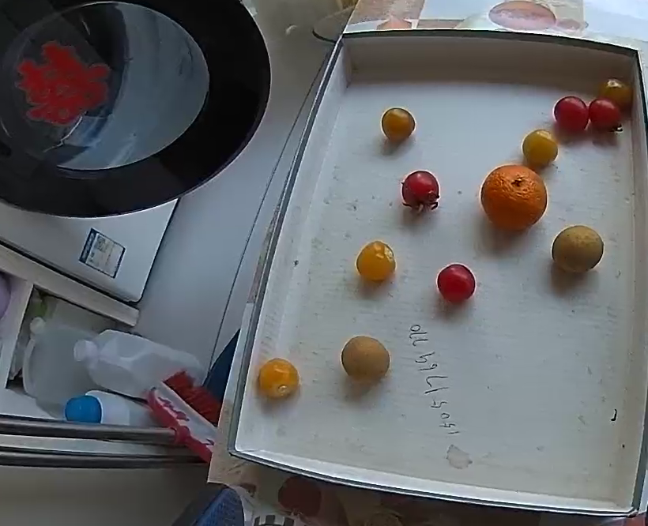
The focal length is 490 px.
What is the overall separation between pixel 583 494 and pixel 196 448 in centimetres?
55.0

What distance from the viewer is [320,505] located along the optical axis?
0.810ft

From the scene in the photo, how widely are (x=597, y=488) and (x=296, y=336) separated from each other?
19.1cm

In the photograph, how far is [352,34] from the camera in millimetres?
331

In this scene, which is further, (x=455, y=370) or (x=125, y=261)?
(x=125, y=261)

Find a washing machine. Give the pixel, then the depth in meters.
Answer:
(67, 77), 0.534 meters

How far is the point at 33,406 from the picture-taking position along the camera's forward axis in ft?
2.37

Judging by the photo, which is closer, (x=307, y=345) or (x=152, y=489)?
(x=307, y=345)

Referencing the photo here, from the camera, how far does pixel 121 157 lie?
2.561 feet

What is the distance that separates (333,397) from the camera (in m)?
0.27

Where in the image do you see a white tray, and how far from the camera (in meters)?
[502,471], 0.220 meters

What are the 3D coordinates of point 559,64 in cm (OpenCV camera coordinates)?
(15.3, -14.7, 29.4)

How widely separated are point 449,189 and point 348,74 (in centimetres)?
12.9

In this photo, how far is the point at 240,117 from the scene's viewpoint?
27.62 inches

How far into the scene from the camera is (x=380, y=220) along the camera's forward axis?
0.30 m

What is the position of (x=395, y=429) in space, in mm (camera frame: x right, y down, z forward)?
(37, 88, 247)

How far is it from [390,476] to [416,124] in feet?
0.74

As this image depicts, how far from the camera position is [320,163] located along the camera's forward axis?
1.079ft

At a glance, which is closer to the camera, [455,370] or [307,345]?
[455,370]

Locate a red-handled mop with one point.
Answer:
(4, 432)
